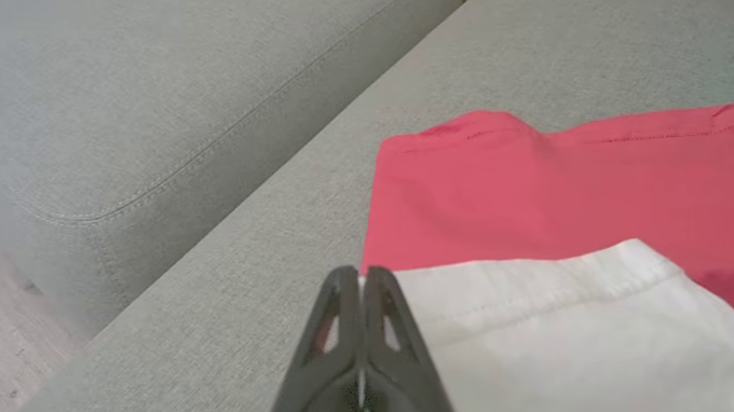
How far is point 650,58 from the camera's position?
14.12 inches

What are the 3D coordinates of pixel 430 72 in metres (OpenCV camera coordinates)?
(0.048, -0.102, 0.415)

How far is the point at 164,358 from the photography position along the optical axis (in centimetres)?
27.0

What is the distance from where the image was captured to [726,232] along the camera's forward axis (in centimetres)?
23.3

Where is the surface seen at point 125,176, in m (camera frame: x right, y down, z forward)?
(-0.199, -0.024, 0.434)

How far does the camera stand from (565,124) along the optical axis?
1.063 feet

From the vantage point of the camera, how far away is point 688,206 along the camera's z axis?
9.99 inches

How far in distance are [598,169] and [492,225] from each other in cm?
6.7

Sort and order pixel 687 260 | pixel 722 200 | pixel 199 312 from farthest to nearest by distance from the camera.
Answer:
1. pixel 199 312
2. pixel 722 200
3. pixel 687 260

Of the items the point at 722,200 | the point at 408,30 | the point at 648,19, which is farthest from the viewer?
the point at 408,30

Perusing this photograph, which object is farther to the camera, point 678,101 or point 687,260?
point 678,101

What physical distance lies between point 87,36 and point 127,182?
0.759 feet

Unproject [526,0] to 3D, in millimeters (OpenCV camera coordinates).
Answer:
(137, -177, 466)

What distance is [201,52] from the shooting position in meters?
0.516

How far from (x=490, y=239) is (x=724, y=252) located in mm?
99

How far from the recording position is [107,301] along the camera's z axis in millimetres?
442

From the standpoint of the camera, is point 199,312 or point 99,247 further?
point 99,247

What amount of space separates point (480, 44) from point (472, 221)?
20.6 centimetres

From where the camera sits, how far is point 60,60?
54.2 cm

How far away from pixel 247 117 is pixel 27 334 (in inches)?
21.81

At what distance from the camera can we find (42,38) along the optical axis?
0.580 metres

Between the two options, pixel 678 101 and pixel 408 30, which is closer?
pixel 678 101

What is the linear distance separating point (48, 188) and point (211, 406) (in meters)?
0.304
